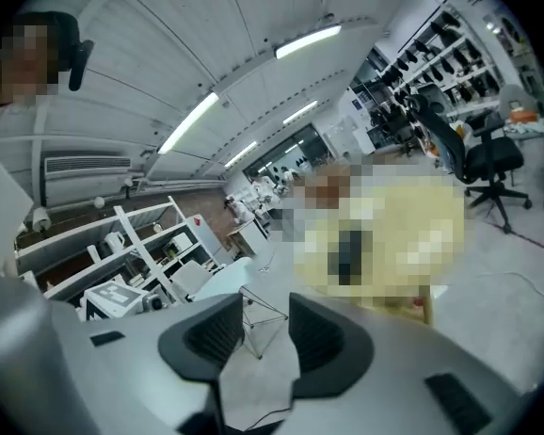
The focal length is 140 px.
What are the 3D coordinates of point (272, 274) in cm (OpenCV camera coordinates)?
(1.2, 89.3, 212.3)

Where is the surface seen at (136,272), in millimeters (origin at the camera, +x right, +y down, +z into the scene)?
(-1885, 756, 1408)

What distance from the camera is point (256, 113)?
3.057 m

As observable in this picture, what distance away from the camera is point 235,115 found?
2689mm

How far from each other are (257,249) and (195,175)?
9.452 ft

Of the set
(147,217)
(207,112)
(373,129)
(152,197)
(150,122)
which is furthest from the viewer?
(373,129)

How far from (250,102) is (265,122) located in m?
0.914

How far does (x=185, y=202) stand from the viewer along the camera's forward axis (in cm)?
333.0

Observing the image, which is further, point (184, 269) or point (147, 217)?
point (147, 217)

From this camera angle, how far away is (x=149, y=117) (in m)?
1.332

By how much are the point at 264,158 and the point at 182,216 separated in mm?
3705

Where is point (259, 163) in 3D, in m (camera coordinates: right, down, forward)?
(-0.453, -1.982, 5.002)

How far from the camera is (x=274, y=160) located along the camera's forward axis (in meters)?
4.920

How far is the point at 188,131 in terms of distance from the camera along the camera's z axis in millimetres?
2213

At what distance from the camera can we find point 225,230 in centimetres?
425.4

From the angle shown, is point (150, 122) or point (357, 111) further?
point (357, 111)

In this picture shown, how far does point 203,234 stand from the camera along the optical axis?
2524 millimetres

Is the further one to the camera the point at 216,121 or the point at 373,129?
the point at 373,129

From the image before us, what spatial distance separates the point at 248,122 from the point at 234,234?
295.2 centimetres

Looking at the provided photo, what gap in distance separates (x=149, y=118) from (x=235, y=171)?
12.265 feet

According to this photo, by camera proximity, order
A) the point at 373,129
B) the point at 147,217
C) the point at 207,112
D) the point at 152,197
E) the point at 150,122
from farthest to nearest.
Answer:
the point at 373,129 → the point at 152,197 → the point at 207,112 → the point at 147,217 → the point at 150,122

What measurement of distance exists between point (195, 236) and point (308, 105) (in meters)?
4.267

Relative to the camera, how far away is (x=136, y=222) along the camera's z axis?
5.461 feet
